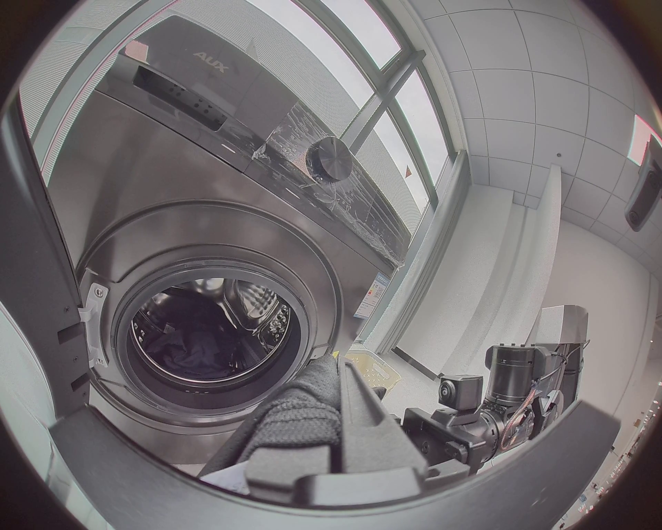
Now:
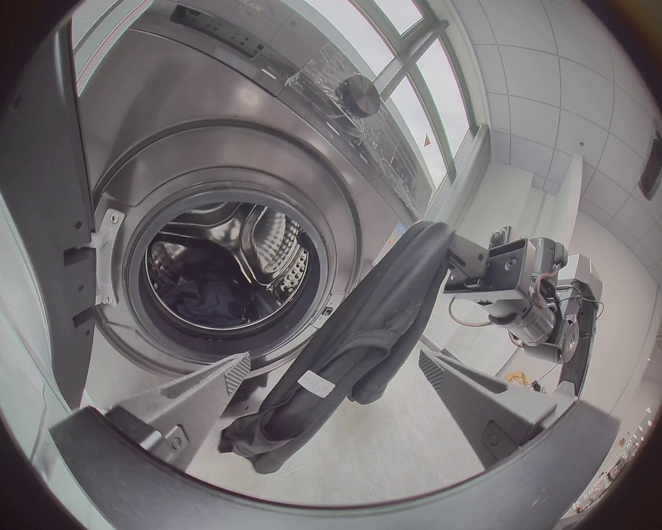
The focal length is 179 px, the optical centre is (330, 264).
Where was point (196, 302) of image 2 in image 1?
[182, 354]
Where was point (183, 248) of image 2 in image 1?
[168, 296]
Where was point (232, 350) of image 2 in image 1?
[218, 403]
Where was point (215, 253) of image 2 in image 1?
[199, 302]
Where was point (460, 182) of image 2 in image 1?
[442, 209]
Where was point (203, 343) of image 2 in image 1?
[191, 396]
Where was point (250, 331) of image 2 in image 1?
[235, 383]
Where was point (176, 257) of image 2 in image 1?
[161, 303]
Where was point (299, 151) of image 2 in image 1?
[272, 224]
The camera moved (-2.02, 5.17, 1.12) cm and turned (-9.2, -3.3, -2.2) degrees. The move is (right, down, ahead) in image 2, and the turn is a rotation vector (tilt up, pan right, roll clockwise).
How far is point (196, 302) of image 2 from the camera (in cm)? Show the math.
In image 1: (182, 354)
Lens distortion: too large to triangulate
Estimated depth: about 34.5 cm
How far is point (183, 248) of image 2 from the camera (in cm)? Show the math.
In image 1: (168, 296)
Lens distortion: too large to triangulate
Estimated depth: about 41.0 cm
